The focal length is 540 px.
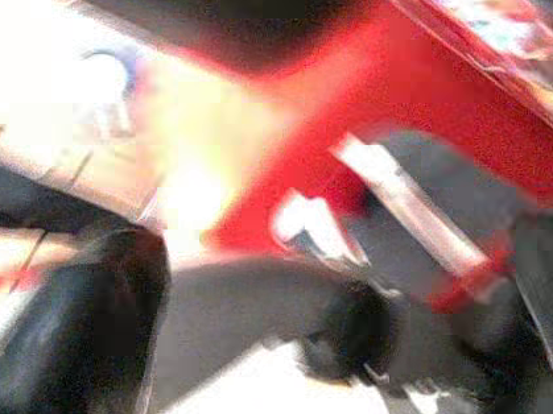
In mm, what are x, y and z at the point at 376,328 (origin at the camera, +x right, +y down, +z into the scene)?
(78, 95, 406)

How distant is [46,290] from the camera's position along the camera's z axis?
0.067m

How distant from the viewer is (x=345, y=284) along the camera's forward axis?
38.7cm

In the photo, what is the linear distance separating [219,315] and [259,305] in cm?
2.9

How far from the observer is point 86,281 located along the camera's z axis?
70mm

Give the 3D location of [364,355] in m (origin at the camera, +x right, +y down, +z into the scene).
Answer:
(0.067, 0.113, 0.397)

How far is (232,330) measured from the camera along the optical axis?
11.88 inches

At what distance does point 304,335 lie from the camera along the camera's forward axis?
0.342 m

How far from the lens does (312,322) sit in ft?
1.142

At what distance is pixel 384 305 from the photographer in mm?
416

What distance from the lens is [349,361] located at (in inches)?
15.15

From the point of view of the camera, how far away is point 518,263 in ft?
0.321

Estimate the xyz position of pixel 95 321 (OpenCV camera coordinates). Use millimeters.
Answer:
(-23, 15, 70)

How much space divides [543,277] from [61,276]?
75mm
